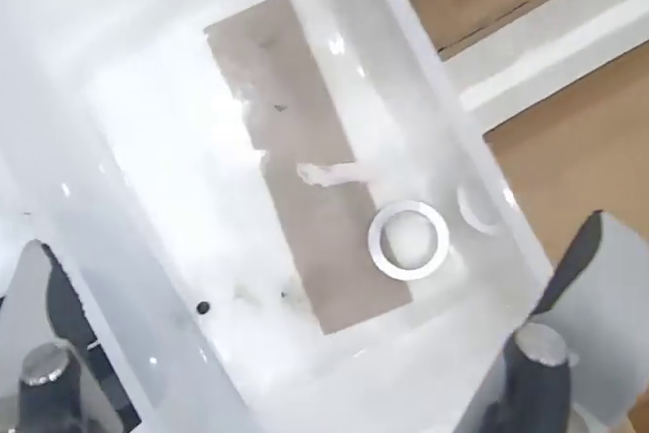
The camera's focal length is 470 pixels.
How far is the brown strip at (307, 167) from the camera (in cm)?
30.4
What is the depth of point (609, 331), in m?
0.082
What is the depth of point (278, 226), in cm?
30.2
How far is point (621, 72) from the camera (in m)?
0.283
